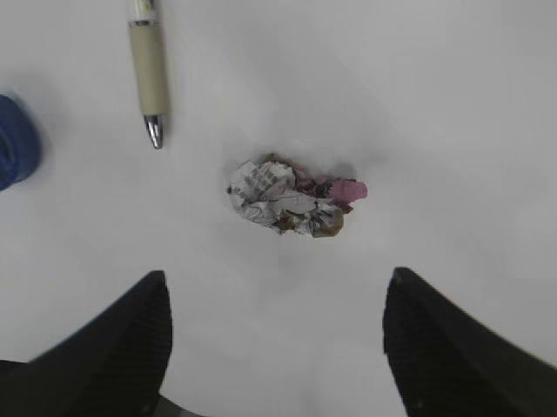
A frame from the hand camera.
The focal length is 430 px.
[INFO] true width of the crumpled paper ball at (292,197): 3.4cm.
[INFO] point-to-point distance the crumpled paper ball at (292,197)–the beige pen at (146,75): 8.3cm.
